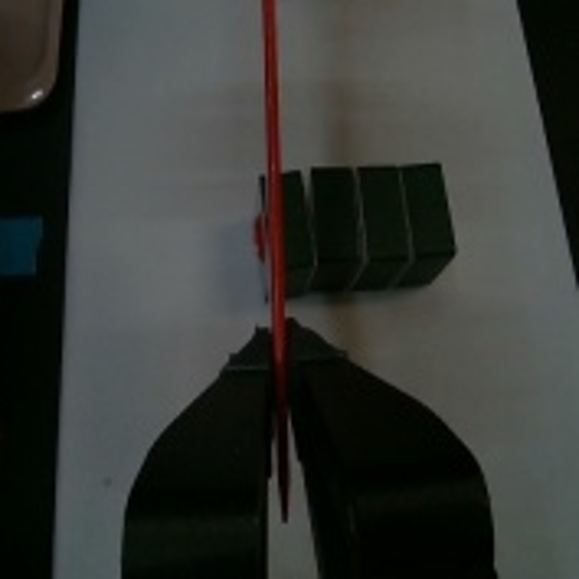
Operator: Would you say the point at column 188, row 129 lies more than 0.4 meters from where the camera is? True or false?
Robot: false
